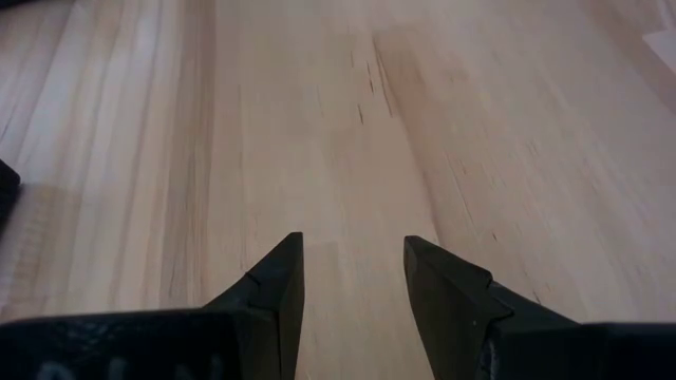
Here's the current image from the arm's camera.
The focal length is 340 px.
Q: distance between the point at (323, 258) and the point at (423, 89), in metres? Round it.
0.11 m
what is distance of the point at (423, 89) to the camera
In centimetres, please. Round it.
20 cm
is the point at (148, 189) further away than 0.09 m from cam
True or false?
true
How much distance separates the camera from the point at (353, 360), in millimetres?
140 mm
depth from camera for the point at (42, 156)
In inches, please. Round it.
9 in
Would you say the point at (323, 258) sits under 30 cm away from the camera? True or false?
true
